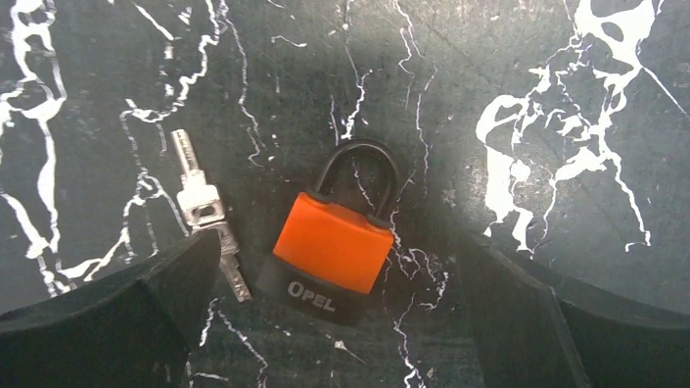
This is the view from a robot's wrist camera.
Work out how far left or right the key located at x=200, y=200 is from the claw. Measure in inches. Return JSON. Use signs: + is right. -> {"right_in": -2.3}
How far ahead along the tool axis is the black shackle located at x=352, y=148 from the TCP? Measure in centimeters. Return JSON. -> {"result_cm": 3.8}
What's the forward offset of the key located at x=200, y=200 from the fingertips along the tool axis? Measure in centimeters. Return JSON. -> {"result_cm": 2.9}
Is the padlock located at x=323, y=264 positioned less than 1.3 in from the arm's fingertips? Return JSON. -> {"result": true}
